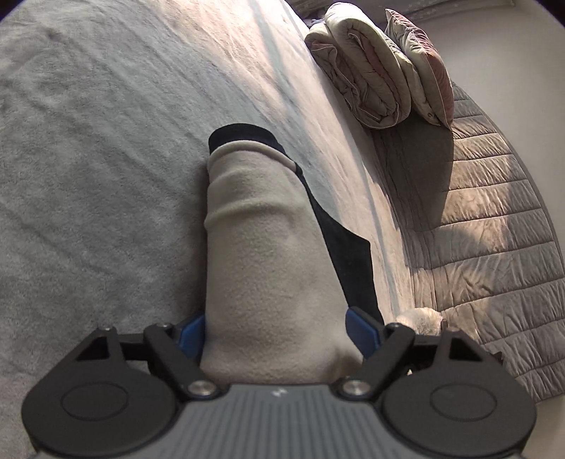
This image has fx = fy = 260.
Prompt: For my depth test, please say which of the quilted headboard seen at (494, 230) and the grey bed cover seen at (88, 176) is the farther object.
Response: quilted headboard

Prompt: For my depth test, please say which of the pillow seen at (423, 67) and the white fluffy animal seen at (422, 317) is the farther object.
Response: pillow

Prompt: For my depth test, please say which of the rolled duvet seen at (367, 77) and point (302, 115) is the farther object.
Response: rolled duvet seen at (367, 77)

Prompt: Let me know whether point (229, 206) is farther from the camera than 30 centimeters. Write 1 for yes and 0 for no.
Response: 0

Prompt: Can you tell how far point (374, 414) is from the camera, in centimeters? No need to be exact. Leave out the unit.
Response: 5

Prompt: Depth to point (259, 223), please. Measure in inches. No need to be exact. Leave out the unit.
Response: 5

